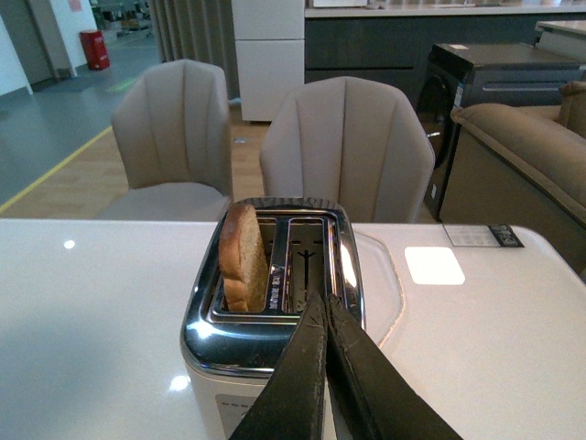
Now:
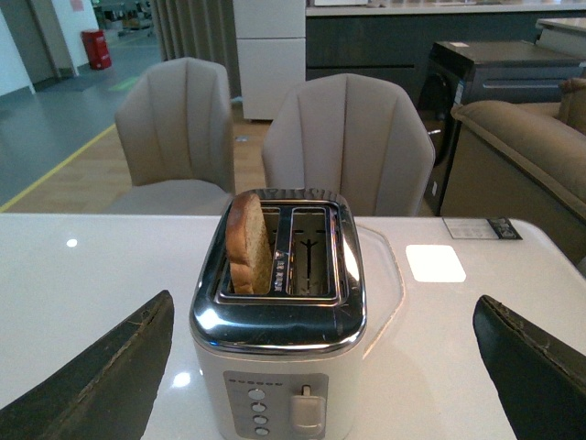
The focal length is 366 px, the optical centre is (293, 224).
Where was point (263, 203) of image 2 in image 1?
[259, 214]
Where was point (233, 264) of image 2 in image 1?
[226, 279]
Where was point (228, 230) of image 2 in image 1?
[221, 244]
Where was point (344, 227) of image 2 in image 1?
[343, 239]
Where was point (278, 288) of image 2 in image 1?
[274, 305]
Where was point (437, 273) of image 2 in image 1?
[437, 282]
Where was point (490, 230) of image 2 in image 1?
[491, 237]
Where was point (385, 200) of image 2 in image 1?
[384, 204]
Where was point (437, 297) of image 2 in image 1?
[437, 307]
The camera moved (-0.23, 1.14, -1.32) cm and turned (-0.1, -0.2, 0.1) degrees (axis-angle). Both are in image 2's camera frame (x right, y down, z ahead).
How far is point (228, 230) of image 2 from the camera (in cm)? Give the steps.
Same point in image 1: (221, 244)
Lens distortion: small
With the camera's turn undone = (221, 244) rotated by (0.1, 0.2, -0.1) degrees = (222, 243)
Shift in y = 243 - 230 = 13 px
Pixels from centre = 243 - 224 = 19 px
Depth = (focal length * move down - pixels from centre * move ahead) / shift = (366 * 1.14 - 19 * (-1.32)) / 13 = (417.24 - (-25.08)) / 13 = 442.32 / 13 = 34.0 cm
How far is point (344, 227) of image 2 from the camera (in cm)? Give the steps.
Same point in image 1: (343, 239)
Lens distortion: small
With the camera's turn undone = (343, 239) rotated by (0.1, 0.2, -0.1) degrees = (344, 238)
Shift in y = 238 - 227 = 11 px
Pixels from centre = 238 - 224 = 14 px
Depth = (focal length * move down - pixels from centre * move ahead) / shift = (366 * 1.14 - 14 * (-1.32)) / 11 = (417.24 - (-18.48)) / 11 = 435.72 / 11 = 39.6 cm
